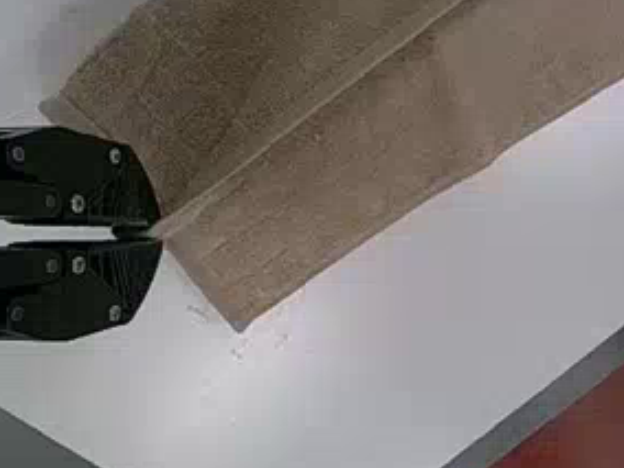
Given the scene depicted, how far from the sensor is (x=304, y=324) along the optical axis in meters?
0.373

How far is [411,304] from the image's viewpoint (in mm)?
399

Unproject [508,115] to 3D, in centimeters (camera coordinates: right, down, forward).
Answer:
(14.7, -8.9, 35.2)

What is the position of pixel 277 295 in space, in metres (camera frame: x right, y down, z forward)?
(-0.025, 0.046, 0.355)

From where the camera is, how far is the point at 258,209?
12.92 inches

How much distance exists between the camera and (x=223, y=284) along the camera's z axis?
0.340 meters

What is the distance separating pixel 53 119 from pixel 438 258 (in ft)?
0.952

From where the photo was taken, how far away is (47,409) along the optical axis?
33.2cm

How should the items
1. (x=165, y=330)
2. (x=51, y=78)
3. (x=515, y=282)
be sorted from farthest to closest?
(x=515, y=282) → (x=165, y=330) → (x=51, y=78)

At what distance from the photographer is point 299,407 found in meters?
0.404

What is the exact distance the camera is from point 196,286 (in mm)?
335

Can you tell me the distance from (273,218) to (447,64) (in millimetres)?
159

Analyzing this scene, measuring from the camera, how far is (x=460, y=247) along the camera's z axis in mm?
391

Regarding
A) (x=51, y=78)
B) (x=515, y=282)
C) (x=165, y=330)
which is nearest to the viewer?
(x=51, y=78)

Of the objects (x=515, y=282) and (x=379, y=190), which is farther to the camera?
(x=515, y=282)

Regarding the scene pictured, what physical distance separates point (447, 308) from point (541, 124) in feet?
0.553

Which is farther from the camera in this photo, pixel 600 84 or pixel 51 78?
pixel 600 84

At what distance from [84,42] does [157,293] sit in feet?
0.526

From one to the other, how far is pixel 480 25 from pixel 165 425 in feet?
1.215

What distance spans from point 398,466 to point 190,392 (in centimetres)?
23.4

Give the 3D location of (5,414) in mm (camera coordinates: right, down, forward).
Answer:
(-766, 451, 1201)

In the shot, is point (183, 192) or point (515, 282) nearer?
point (183, 192)

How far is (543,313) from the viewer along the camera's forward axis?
447 mm
